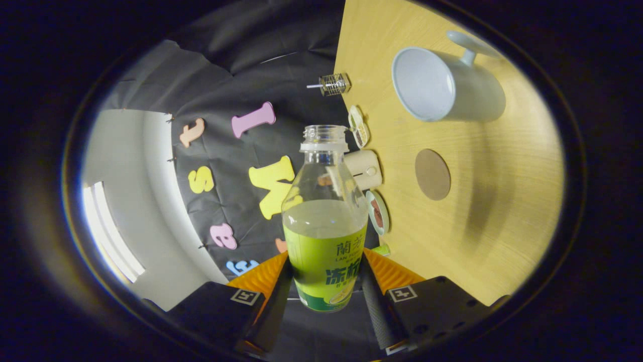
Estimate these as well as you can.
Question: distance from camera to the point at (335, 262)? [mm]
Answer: 93 mm

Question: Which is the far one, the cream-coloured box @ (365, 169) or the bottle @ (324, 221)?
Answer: The cream-coloured box

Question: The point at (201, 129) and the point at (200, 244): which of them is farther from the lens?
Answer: The point at (200, 244)

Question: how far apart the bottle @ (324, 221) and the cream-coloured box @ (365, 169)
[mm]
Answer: 406 mm

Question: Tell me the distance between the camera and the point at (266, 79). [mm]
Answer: 733 mm

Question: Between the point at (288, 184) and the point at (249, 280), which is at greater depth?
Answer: The point at (288, 184)

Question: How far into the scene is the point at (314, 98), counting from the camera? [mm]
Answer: 751 mm

